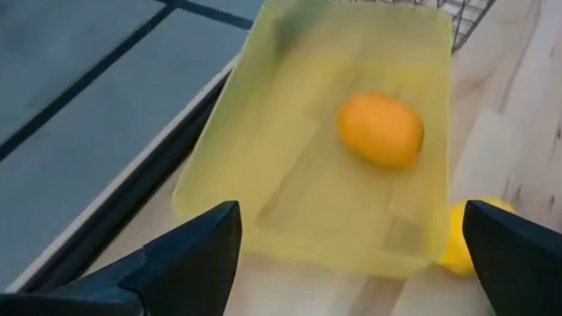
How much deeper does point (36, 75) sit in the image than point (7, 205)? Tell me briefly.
Relative to point (7, 205), point (36, 75) is further back by 0.42m.
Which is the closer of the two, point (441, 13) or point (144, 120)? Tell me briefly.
Between point (441, 13) and point (144, 120), the lens is nearest to point (441, 13).
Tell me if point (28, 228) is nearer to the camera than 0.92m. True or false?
false
